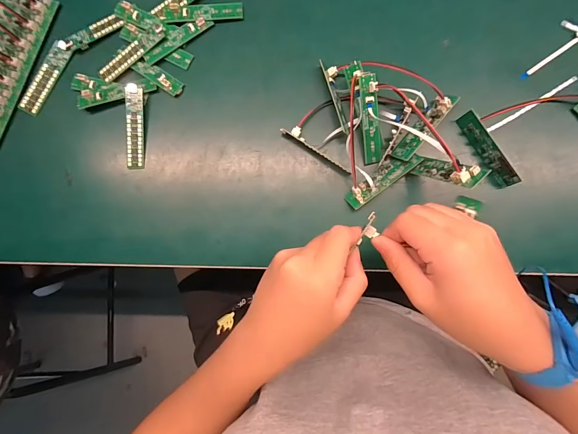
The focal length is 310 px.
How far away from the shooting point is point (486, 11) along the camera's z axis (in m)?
0.33

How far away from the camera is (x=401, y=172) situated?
31.3 centimetres

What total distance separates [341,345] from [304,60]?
29.7cm

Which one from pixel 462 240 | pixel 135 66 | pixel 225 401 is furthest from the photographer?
pixel 135 66

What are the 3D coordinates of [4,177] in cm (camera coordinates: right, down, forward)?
(-31.4, -4.3, 34.7)

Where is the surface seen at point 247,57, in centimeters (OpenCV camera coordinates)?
(-4.5, -17.3, 33.9)

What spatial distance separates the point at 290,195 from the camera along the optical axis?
0.33m

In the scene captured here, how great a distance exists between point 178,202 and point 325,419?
0.24 meters

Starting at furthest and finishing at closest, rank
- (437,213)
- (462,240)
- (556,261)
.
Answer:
(556,261) → (437,213) → (462,240)

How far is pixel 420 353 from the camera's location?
0.27 meters

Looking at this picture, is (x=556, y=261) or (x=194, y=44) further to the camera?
(x=194, y=44)

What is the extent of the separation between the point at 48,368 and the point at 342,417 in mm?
1201

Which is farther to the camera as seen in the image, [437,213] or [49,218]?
[49,218]

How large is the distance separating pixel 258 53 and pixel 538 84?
0.29 metres

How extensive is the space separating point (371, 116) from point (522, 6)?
202mm

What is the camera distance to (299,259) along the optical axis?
0.694 ft

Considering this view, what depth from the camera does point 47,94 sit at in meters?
0.35

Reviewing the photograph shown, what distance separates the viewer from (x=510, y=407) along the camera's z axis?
20.5 cm

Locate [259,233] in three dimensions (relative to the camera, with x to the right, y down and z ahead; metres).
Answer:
(-0.031, 0.017, 0.330)

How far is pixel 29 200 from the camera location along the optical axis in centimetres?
34.6

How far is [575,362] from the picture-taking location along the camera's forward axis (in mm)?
186

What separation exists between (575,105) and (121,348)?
1.13m

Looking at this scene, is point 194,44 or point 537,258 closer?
point 537,258
